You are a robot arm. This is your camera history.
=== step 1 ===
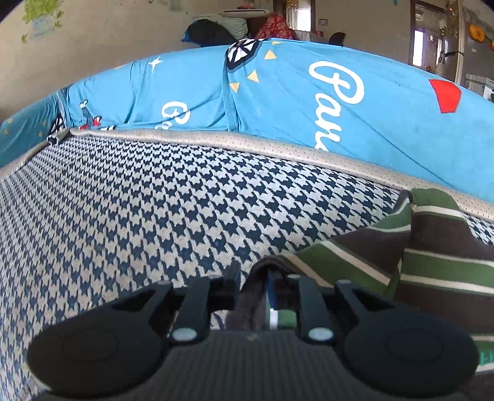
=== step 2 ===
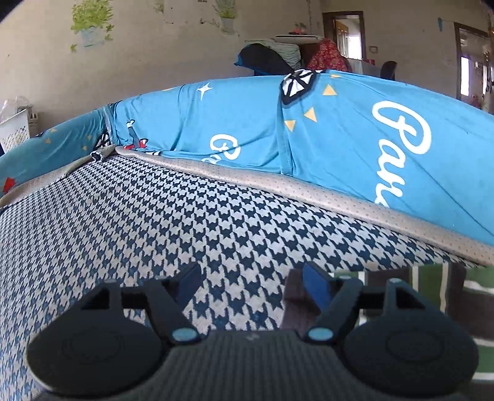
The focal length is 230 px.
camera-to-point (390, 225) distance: 23.6 cm
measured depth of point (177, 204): 33.3 cm
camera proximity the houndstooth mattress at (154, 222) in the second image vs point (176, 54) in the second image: the houndstooth mattress at (154, 222) in the second image
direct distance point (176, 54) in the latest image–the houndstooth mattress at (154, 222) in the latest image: 172.9 cm
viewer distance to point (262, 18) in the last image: 178.9 cm
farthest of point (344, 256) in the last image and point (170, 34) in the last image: point (170, 34) in the last image
